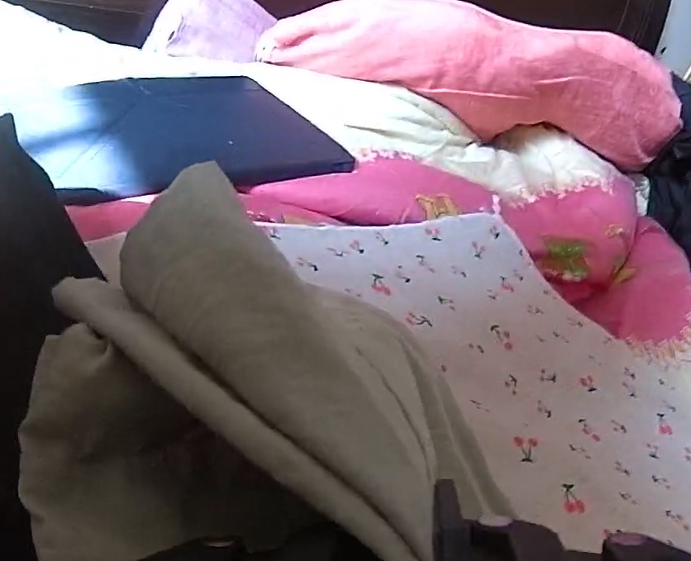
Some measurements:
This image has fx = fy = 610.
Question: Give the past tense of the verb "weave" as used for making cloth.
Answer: Wove

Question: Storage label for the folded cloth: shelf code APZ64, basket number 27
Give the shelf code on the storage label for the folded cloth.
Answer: APZ64

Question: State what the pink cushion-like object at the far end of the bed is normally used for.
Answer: Resting the head while sleeping

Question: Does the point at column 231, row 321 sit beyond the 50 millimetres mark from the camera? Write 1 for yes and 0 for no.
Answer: 1

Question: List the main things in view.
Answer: Bed, pillows, bedding, olive-grey cloth, flat dark blue object

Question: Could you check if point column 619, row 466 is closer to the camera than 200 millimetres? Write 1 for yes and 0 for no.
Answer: 0

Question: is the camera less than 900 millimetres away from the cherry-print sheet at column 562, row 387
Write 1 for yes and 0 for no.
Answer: 1

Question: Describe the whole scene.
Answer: A bed is covered with a pink and cream quilt and a pale sheet printed with small cherries. A crumpled olive-grey cloth is in the foreground, with a flat dark blue object lying behind it. A pink pillow and a lilac one rest at the far end in bright light.

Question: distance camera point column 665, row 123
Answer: About 704 millimetres.

